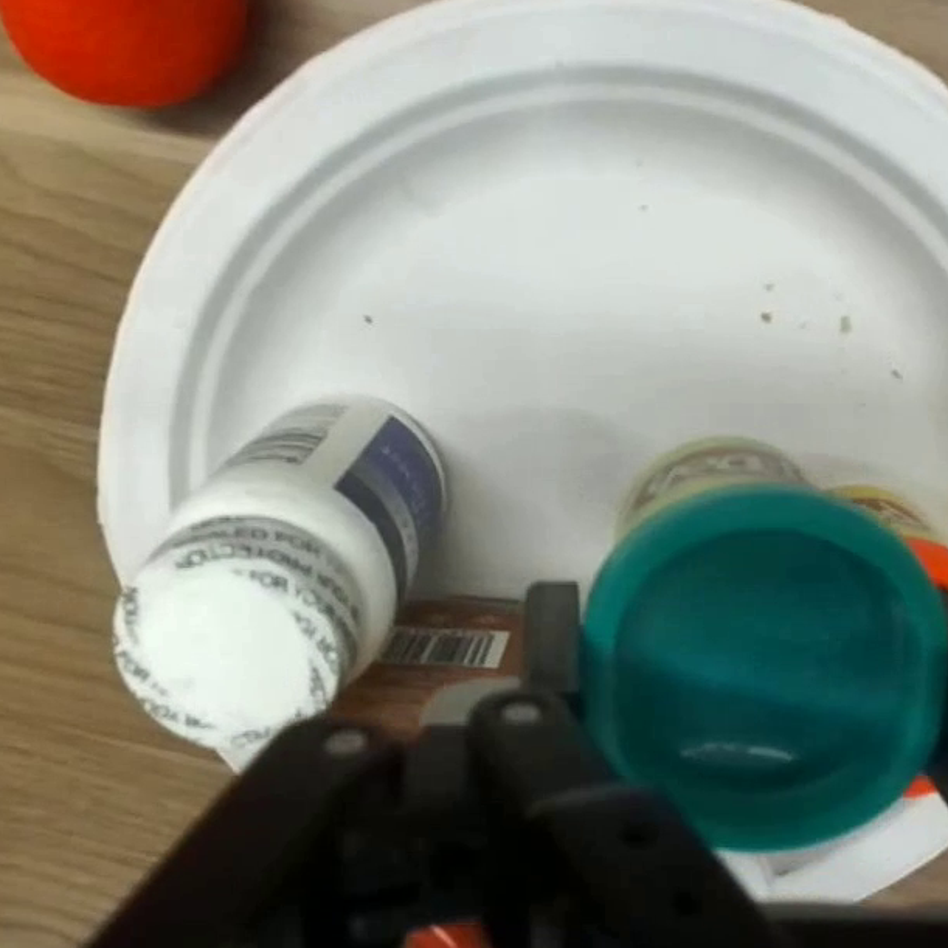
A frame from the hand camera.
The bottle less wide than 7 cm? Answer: Yes
